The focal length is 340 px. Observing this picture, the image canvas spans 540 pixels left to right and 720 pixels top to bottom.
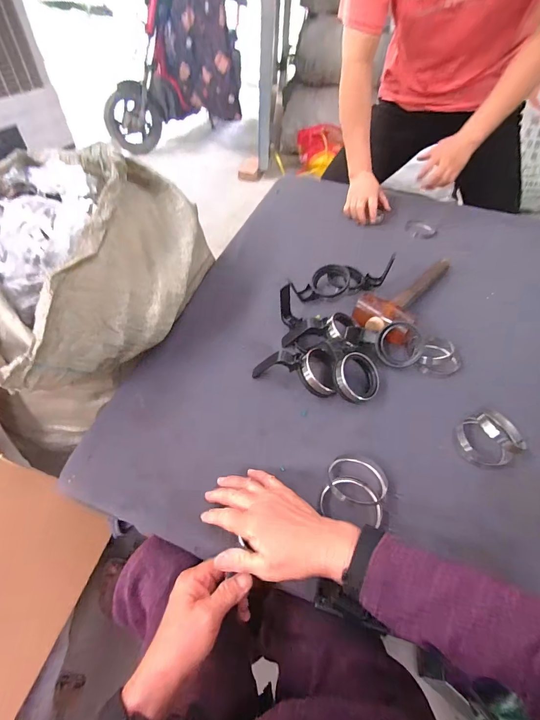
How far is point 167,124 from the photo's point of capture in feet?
7.306

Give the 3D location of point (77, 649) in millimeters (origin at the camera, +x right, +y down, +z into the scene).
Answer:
(-382, 576, 683)

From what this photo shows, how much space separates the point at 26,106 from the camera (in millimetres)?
1038

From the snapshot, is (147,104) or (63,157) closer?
(63,157)

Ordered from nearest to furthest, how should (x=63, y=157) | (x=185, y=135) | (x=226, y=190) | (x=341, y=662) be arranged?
(x=341, y=662) → (x=63, y=157) → (x=226, y=190) → (x=185, y=135)

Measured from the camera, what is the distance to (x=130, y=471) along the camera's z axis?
0.432 meters

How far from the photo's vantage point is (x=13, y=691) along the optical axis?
1.526 ft

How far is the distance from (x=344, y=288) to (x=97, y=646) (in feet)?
2.850

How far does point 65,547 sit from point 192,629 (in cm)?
36.3

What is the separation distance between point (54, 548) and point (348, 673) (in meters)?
0.462

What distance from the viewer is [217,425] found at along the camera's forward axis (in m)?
0.484

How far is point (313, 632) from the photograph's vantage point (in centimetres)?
38.4

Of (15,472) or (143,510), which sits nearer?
(143,510)

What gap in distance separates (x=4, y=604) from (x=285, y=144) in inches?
100.92

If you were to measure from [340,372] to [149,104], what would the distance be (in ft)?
7.822

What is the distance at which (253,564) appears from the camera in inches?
12.97

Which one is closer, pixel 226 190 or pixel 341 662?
pixel 341 662

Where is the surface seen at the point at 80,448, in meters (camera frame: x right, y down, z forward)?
(-0.248, 0.115, 0.450)

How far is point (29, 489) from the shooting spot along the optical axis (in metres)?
0.554

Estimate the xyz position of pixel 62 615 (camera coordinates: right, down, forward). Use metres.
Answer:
(-0.313, 0.386, 0.519)

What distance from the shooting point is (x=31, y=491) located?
55.4 centimetres

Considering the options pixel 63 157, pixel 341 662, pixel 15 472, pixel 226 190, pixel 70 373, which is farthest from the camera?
pixel 226 190

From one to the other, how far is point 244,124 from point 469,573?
277.1cm
